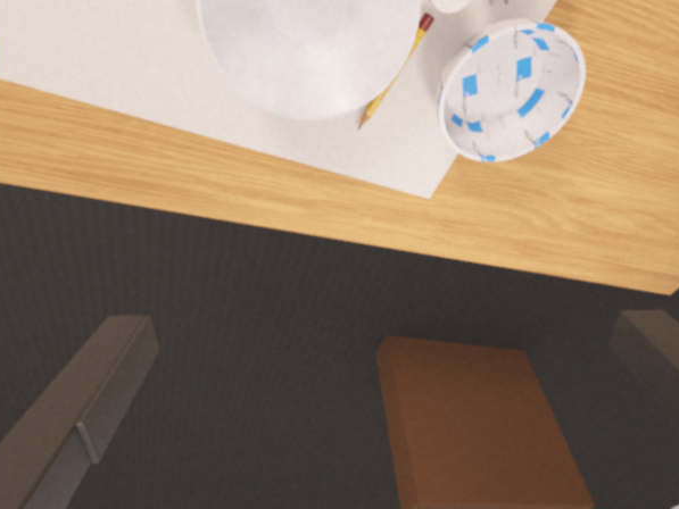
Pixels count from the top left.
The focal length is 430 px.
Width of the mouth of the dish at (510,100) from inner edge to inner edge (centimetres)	11.9
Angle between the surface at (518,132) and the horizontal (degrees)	71
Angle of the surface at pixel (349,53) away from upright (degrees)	54
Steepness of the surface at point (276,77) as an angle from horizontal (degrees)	39
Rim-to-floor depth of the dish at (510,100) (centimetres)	4.4
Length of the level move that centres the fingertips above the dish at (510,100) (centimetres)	18.5
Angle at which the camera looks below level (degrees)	45
